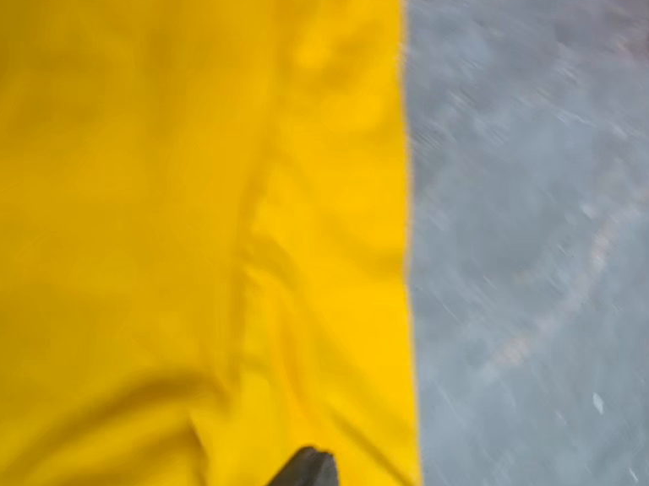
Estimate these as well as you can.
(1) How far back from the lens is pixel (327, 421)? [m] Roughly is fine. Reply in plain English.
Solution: Seen from the camera, pixel (327, 421) lies at a depth of 0.21 metres.
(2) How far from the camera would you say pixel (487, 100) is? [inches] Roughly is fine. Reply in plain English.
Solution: From the viewpoint of this photo, pixel (487, 100) is 9 inches away.
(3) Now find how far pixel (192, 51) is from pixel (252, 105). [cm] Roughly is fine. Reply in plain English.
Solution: The distance separating pixel (252, 105) and pixel (192, 51) is roughly 2 centimetres.
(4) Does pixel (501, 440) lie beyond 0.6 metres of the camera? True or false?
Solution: false
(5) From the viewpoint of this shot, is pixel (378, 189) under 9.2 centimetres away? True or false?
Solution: false
